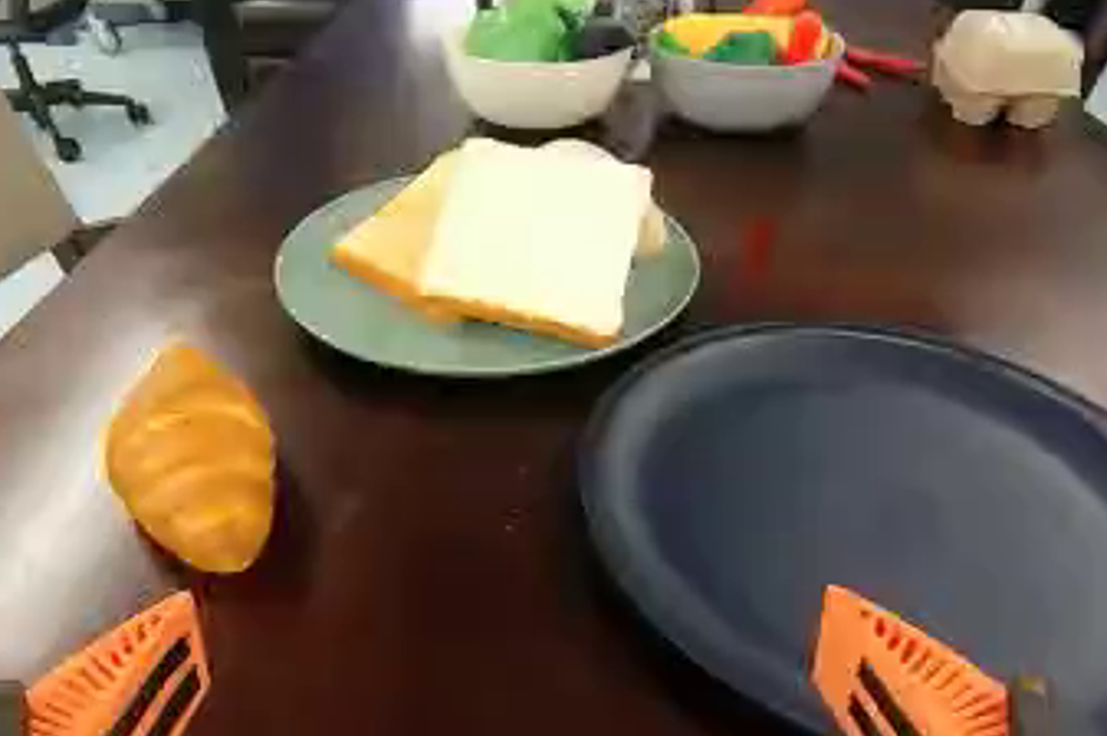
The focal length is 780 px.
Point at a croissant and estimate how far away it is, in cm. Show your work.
Location: (192, 441)
Edges: (148, 535), (252, 395)
Apparent span = sqrt((252 - 148)**2 + (535 - 395)**2) = 174 px
Actual span ~ 7.1 cm
Depth = focal length * actual span / apparent span = 780 * 7.1 / 174 = 31.8 cm
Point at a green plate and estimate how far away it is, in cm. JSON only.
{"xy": [330, 303], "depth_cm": 45.8}
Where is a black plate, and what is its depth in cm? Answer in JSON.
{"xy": [783, 461], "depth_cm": 35.9}
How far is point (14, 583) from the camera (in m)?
0.310
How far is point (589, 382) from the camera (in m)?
0.411
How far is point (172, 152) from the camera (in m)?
2.730
